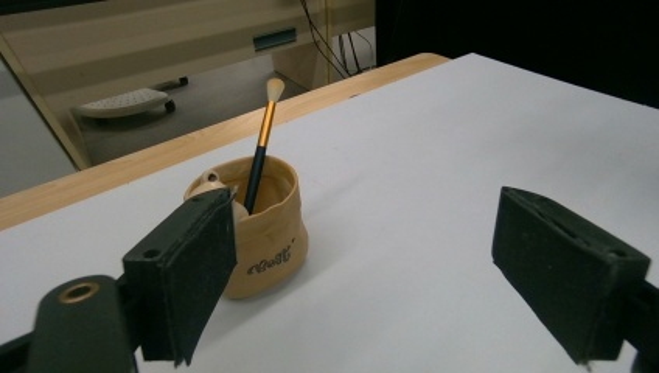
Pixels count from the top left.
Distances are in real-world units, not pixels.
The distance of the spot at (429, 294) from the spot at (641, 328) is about 19.8 centimetres.
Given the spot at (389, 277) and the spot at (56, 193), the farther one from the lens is the spot at (56, 193).
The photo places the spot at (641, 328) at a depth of 6.0 centimetres.
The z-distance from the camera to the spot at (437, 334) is 22.6 centimetres.
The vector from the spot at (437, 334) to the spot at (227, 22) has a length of 143.2 centimetres.
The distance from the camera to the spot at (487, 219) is 30.4 centimetres.
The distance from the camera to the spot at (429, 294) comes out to 24.9 centimetres.
